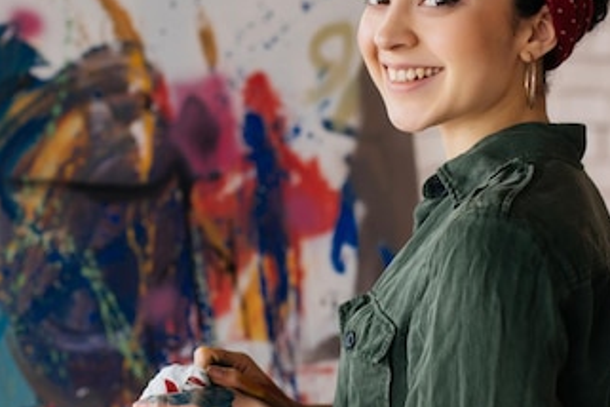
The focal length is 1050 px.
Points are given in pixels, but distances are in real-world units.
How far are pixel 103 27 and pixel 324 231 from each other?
625mm

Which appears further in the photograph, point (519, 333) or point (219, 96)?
point (219, 96)

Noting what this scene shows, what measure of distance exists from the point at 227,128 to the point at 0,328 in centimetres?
60

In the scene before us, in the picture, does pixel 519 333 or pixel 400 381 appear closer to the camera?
pixel 519 333

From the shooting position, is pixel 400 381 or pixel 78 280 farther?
pixel 78 280

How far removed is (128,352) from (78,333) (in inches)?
4.2

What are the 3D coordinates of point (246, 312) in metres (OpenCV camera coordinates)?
(-0.12, 0.22, 2.14)

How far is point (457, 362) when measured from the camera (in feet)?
2.80

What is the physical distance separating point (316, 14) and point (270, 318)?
65cm

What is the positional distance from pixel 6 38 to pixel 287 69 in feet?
1.95

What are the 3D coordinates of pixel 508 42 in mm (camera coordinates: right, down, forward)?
(199, -157, 1026)

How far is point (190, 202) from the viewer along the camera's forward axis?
209 centimetres

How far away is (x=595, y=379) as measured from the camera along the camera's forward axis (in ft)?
3.05

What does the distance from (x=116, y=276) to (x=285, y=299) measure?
0.38 meters

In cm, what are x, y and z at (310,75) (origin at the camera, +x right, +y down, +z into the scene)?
(1, -27, 224)

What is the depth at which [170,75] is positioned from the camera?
2.07 m

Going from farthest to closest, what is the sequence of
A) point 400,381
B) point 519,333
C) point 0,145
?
point 0,145 > point 400,381 > point 519,333

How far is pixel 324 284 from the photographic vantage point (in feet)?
7.33

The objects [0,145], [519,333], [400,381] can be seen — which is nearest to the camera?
[519,333]

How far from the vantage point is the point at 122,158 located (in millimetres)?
2008

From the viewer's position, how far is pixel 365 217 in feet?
7.54

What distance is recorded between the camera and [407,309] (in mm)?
982

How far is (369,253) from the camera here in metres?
2.29
